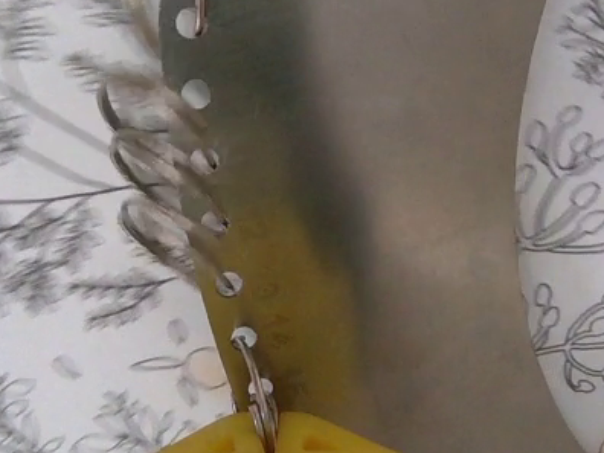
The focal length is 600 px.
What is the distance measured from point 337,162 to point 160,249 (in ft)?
0.116

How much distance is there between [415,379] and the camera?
114 mm

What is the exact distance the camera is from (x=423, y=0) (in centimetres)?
9.4

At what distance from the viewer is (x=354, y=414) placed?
4.52 inches

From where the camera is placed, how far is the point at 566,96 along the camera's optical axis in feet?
0.327

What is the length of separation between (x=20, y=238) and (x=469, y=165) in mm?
81

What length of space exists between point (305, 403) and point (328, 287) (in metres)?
0.024

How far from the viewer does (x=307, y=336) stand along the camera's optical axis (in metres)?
0.110

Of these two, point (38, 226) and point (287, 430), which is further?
point (38, 226)

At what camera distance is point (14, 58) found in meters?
0.096

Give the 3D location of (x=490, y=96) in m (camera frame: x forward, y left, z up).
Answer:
(0.099, -0.031, 0.021)

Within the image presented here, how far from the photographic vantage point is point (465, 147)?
0.333ft

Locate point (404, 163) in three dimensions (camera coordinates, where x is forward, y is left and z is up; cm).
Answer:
(10.2, -1.7, 1.1)

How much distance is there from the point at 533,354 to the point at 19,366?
9.8 centimetres

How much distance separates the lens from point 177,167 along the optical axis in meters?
0.102

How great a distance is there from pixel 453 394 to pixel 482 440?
0.039 feet

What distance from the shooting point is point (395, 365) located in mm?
113

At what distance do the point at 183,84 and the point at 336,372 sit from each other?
5.9 centimetres

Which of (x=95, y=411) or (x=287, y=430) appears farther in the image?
(x=95, y=411)

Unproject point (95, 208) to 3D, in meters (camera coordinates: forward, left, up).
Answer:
(0.104, 0.037, 0.003)
